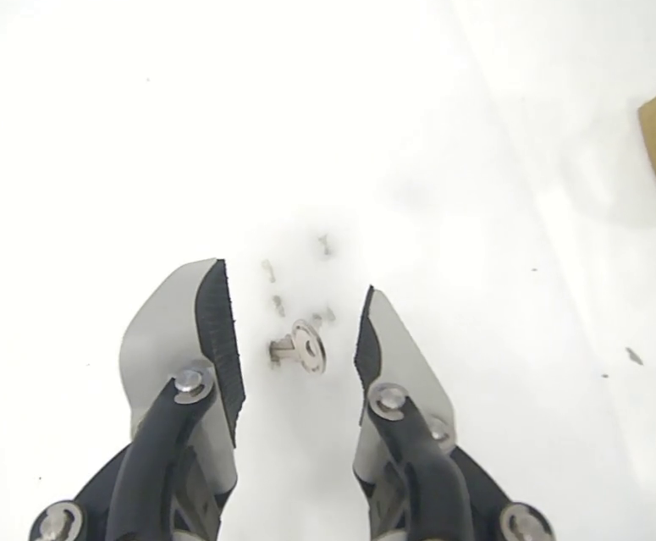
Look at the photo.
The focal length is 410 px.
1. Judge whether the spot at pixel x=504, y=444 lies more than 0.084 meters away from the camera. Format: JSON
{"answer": true}
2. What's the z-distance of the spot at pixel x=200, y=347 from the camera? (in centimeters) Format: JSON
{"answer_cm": 9.7}
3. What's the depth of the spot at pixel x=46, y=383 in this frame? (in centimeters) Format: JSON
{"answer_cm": 16.5}
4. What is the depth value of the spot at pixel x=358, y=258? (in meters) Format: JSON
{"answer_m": 0.158}
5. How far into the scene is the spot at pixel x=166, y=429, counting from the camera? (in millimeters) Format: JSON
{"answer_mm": 77}
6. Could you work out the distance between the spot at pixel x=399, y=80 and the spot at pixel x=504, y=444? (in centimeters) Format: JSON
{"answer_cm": 14.4}
